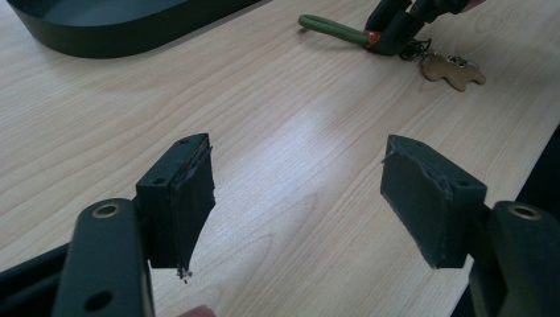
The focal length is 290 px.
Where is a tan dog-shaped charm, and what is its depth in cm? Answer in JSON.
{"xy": [452, 69], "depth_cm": 26.2}
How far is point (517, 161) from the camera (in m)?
0.22
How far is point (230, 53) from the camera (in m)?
0.25
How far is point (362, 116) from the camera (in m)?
0.23
